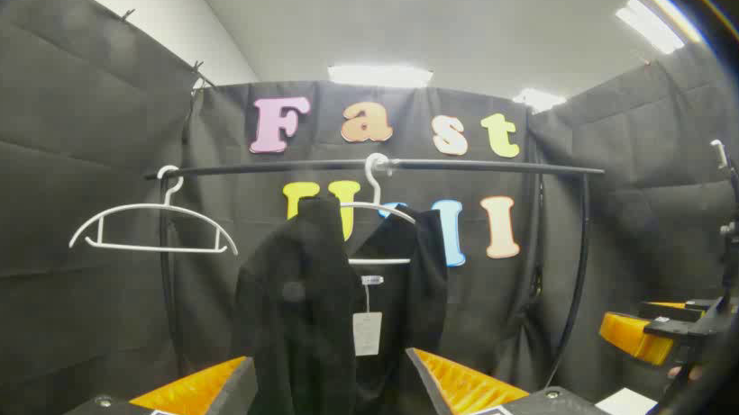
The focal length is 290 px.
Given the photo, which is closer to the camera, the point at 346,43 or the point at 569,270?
the point at 569,270

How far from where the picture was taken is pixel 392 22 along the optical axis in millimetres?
2261

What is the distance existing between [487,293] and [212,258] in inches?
42.68

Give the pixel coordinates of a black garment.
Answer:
(327, 336)

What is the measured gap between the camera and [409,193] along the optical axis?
112.1cm

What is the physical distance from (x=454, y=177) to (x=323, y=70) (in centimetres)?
270.5

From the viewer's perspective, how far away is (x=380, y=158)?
473 mm

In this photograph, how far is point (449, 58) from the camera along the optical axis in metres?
2.683

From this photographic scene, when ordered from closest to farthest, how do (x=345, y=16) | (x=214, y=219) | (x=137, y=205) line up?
1. (x=137, y=205)
2. (x=214, y=219)
3. (x=345, y=16)

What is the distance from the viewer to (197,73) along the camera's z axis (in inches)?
52.29

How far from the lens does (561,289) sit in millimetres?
871

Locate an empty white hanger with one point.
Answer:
[151,228]

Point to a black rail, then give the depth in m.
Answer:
(389, 164), 0.469 m

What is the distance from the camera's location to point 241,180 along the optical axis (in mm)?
1157

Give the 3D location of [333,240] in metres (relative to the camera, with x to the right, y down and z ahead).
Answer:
(-0.047, 0.049, 0.369)

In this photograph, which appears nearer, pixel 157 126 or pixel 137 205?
pixel 137 205

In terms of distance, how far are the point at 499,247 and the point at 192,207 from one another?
1276 millimetres

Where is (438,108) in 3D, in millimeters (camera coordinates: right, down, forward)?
(312, -486, 1165)

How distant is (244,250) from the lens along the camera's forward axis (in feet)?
3.559

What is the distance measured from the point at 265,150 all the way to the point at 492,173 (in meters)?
0.994
